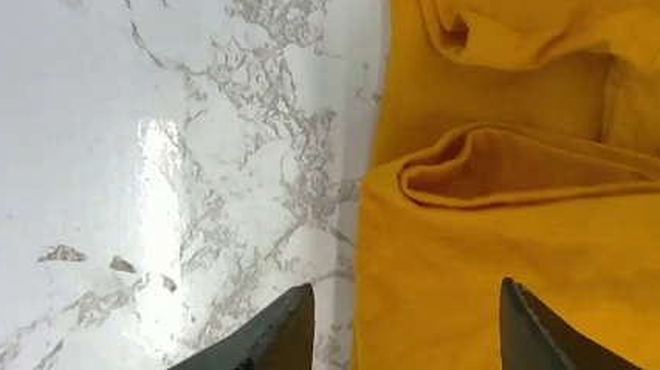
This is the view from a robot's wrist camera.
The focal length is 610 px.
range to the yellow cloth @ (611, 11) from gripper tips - 5.5 in
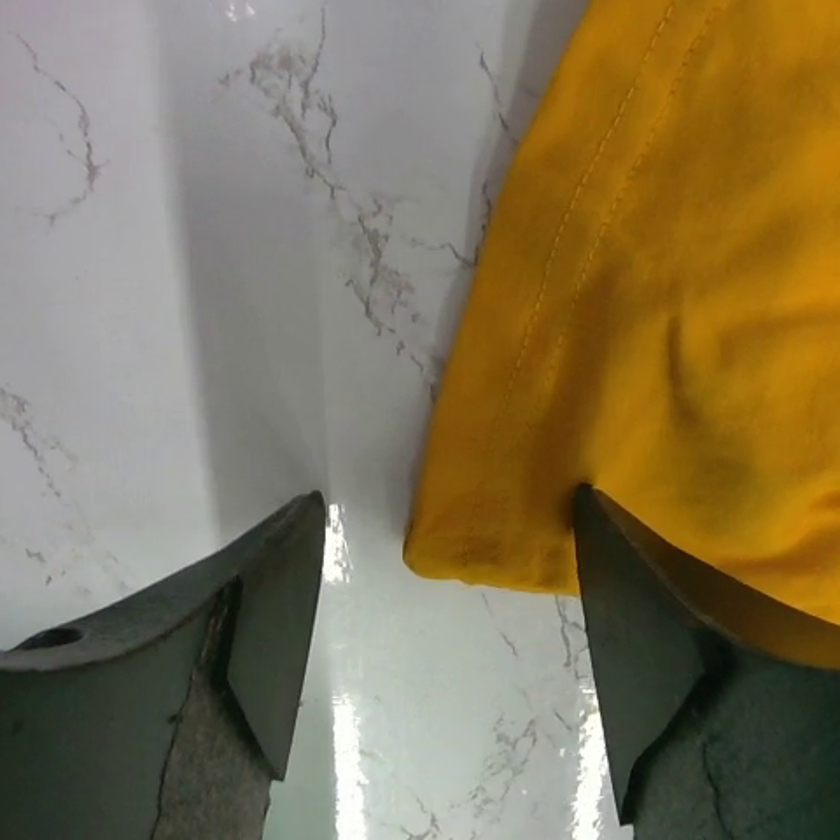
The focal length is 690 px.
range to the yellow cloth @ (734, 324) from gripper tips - 2.7 in
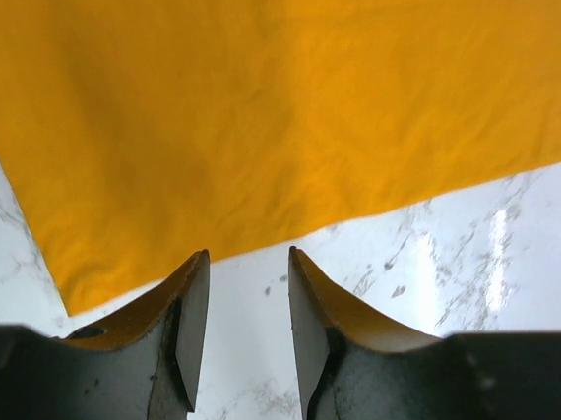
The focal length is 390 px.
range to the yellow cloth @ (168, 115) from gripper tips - 2.9 in
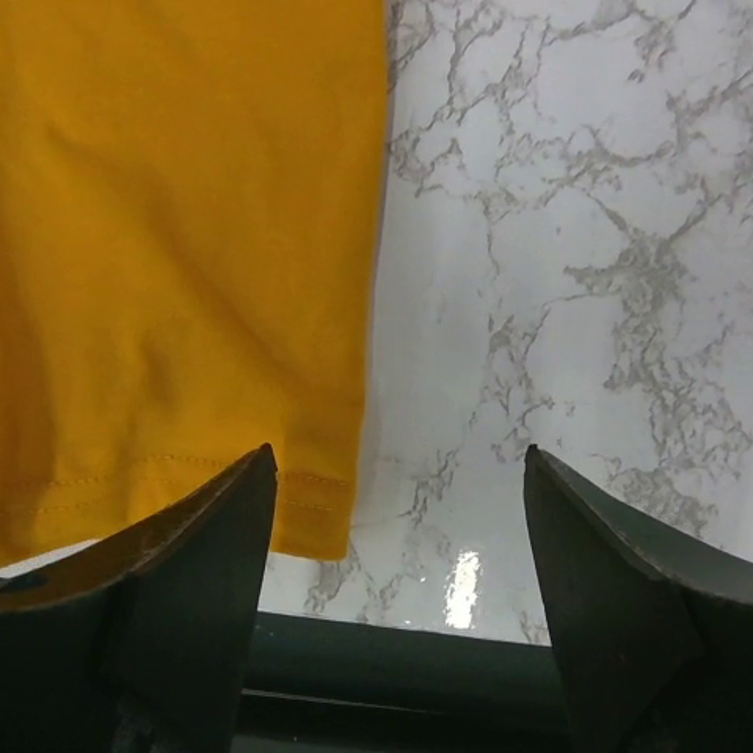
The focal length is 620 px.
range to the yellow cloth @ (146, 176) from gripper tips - 4.0 in
